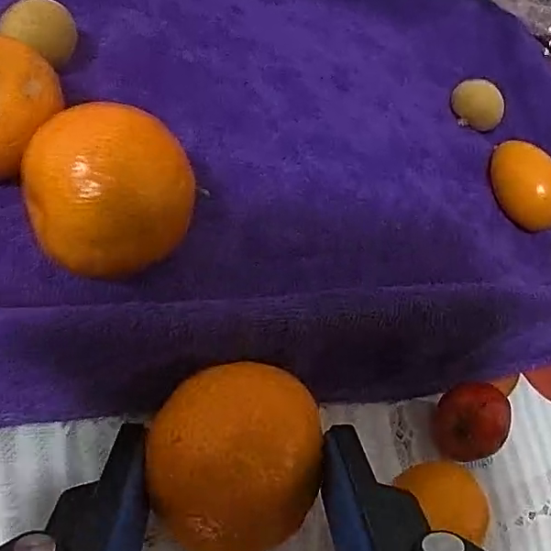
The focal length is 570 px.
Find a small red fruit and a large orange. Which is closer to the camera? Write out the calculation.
Small red fruit: pixel (472, 415), depth ≈ 14.9 cm
Large orange: pixel (105, 175), depth ≈ 11.9 cm
Depths: 11.9 < 14.9
Closer: large orange
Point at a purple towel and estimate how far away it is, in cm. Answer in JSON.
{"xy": [283, 27], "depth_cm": 23.5}
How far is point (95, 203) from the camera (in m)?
0.119
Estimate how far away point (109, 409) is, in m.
0.127
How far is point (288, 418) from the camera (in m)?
0.108
